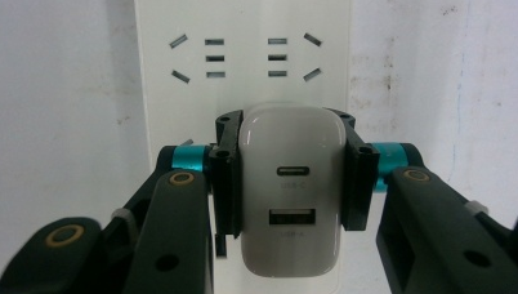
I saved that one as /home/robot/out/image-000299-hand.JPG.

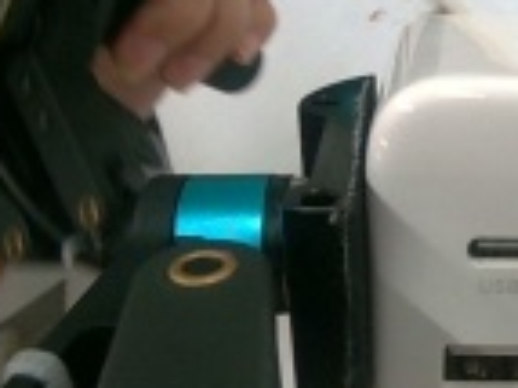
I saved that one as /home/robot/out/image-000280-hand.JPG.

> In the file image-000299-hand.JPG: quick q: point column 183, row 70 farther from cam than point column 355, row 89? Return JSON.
{"result": false}
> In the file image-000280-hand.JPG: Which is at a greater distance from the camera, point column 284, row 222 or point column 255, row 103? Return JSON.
{"result": "point column 255, row 103"}
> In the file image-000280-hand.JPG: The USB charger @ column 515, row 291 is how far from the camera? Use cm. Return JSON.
{"result_cm": 9.0}
